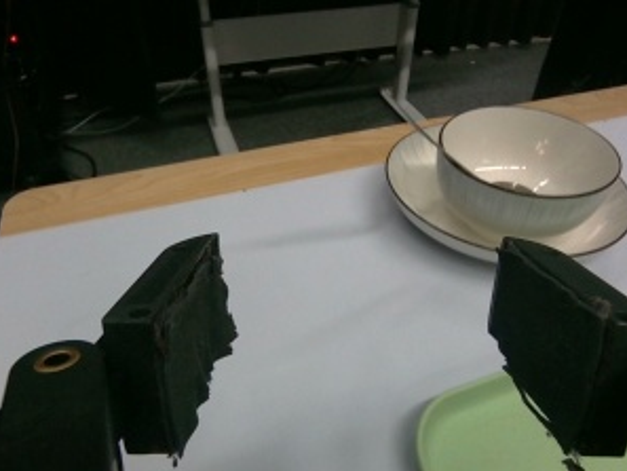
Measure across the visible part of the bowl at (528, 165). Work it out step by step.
Physical span ≈ 11.1 cm
Edges: (438, 171), (619, 171)
Span in pixels = 619 - 438 = 181 px
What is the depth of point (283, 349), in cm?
26.9
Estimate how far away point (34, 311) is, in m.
0.287
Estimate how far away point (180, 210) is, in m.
0.367
